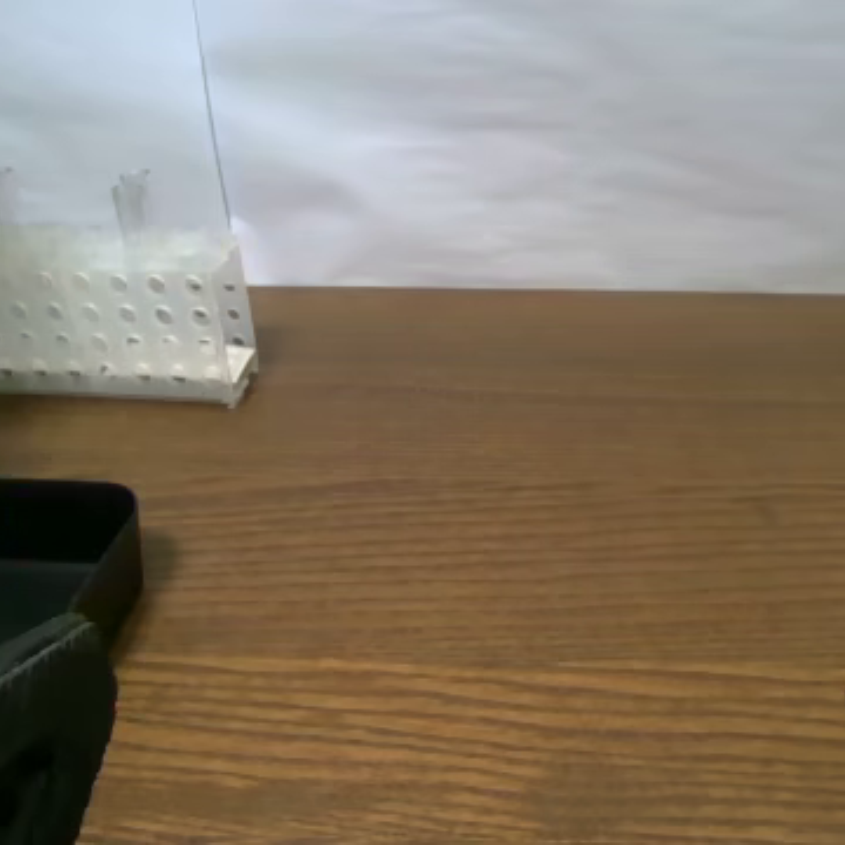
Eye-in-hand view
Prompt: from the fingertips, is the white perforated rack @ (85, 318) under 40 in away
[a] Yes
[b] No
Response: [a]

